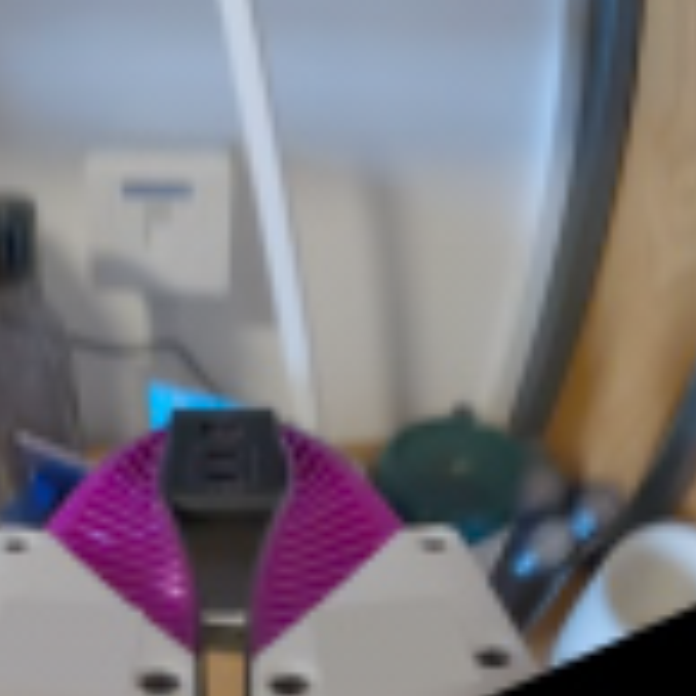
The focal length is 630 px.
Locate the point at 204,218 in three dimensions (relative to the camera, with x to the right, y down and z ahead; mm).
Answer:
(-84, -75, 356)

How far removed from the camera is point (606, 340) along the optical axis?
1.486 ft

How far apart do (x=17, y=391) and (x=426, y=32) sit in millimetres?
327

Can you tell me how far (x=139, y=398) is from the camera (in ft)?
1.570

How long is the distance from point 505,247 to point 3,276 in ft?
1.184

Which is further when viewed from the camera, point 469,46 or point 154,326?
point 154,326

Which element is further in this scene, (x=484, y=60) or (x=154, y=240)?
(x=484, y=60)

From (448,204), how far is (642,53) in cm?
17.9

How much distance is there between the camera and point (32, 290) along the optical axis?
27.0cm

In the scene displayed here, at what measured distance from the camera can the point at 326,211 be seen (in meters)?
0.427

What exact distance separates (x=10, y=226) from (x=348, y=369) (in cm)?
31.0

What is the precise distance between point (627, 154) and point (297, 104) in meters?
0.237

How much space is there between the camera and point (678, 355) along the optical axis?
1.221ft

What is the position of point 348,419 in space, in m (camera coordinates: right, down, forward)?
(0.002, 0.062, 0.539)

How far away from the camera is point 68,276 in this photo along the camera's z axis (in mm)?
412

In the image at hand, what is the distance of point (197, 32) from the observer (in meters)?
0.341

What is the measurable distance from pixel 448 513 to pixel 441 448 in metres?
0.065

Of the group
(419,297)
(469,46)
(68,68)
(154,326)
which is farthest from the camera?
(419,297)

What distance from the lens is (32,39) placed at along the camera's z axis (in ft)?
1.047

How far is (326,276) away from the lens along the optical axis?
0.456 m

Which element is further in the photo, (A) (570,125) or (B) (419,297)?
(B) (419,297)

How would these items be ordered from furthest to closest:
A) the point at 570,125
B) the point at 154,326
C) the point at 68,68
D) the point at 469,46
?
the point at 154,326, the point at 570,125, the point at 469,46, the point at 68,68

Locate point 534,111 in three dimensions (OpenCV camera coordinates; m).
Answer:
(0.141, -0.161, 0.419)
